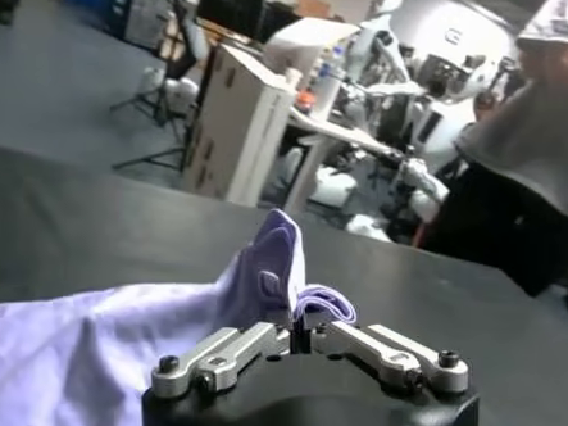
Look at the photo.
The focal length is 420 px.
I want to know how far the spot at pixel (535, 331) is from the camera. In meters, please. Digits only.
0.68

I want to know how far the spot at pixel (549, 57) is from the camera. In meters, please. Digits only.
1.02

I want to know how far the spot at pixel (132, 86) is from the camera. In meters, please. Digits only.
3.88

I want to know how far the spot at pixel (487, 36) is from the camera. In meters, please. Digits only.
6.54

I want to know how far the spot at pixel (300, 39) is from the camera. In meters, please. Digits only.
2.58

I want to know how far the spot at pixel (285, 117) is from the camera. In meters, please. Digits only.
1.33

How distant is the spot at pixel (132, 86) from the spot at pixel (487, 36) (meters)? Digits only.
5.47

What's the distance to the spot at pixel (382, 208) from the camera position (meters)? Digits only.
3.57

